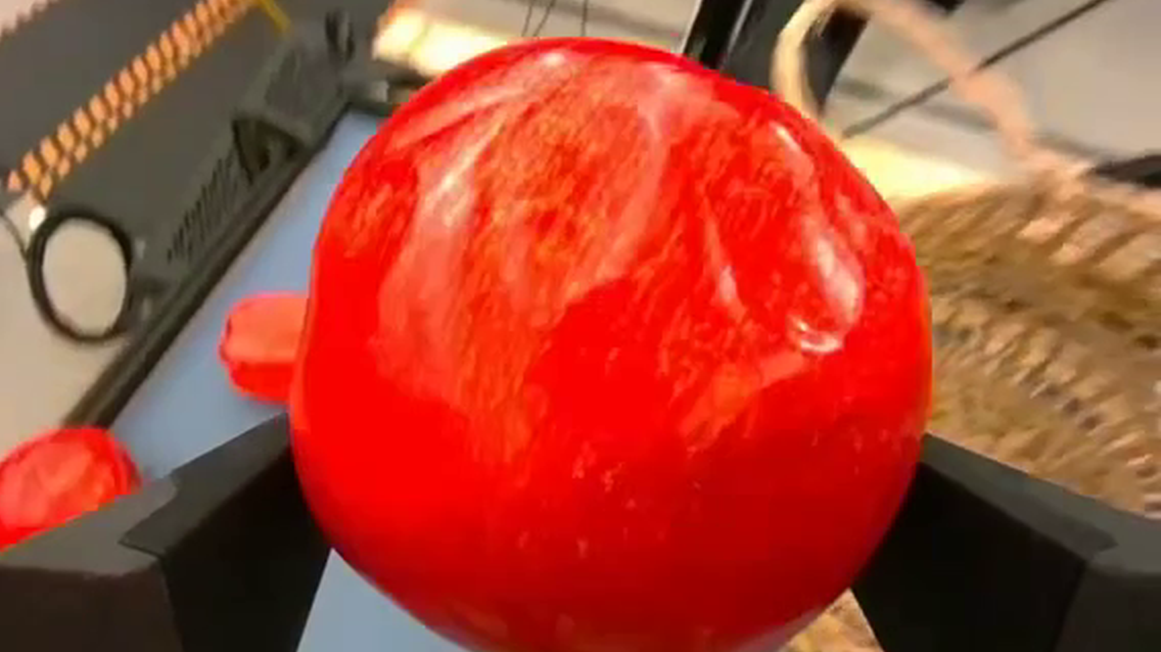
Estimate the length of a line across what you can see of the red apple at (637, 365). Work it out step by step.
True size: about 6.9 cm
Opposite edges: (312, 301), (924, 422)
Size in pixels = sqrt((924 - 312)^2 + (422 - 301)^2) = 624 px
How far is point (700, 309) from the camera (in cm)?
6.4
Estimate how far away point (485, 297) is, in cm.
6.5
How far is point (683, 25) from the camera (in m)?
2.37
